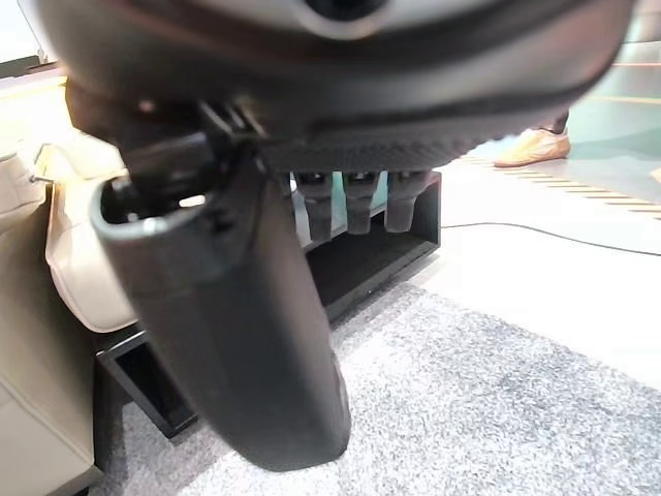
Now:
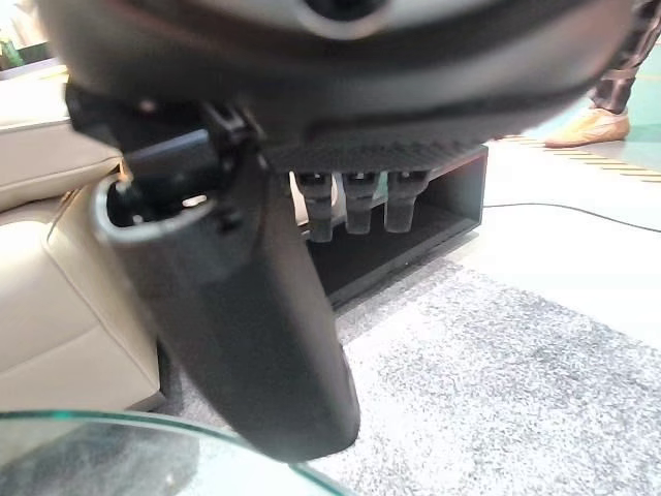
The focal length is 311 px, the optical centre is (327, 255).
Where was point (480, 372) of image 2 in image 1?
[449, 407]
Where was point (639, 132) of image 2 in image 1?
[579, 150]
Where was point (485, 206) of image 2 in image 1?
[443, 227]
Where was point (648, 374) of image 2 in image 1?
[610, 397]
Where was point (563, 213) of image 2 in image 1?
[516, 231]
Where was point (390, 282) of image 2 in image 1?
[355, 312]
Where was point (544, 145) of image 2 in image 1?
[494, 165]
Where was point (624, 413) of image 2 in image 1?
[592, 442]
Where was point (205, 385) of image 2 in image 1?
on the gripper
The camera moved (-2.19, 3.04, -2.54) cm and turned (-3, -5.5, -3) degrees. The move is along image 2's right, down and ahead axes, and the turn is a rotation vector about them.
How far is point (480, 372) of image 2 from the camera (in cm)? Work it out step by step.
Match in image 1: (449, 407)
Lens distortion: small
Corrected for the turn = (449, 407) rotated by (3, 5.5, 3) degrees = (473, 400)
Shift in y = 400 - 372 = 28 px
Pixels from centre = 400 - 255 = 145 px
Depth = (focal length × move down - pixels from centre × move ahead) / shift = (311 × 3.04 - 145 × (-2.54)) / 28 = (945.44 - (-368.3)) / 28 = 1313.74 / 28 = 46.9 cm
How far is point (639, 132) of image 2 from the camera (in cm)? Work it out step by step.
Match in image 1: (579, 150)
Lens distortion: small
Corrected for the turn = (579, 150) rotated by (3, 5.5, 3) degrees = (645, 137)
Shift in x = 645 - 639 = 6 px, too small to triangulate
Estimated depth ≈ 106.7 cm
